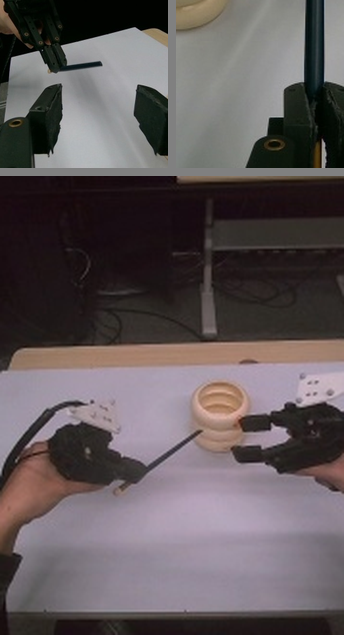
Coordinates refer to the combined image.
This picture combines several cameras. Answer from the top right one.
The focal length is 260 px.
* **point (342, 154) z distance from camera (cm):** 7.5
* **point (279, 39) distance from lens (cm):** 27.8
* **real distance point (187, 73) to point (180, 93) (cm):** 2.2
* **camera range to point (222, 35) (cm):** 28.0
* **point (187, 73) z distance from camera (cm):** 26.1
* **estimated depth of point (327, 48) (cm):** 27.3
